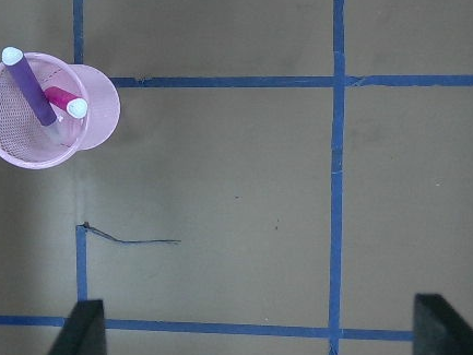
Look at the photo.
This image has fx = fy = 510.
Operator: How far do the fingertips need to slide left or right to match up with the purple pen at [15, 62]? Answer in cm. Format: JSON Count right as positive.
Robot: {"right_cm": -14.4}
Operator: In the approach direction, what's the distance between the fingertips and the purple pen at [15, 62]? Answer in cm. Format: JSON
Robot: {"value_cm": 17.9}
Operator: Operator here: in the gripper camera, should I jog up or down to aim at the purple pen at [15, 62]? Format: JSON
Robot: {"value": "up"}
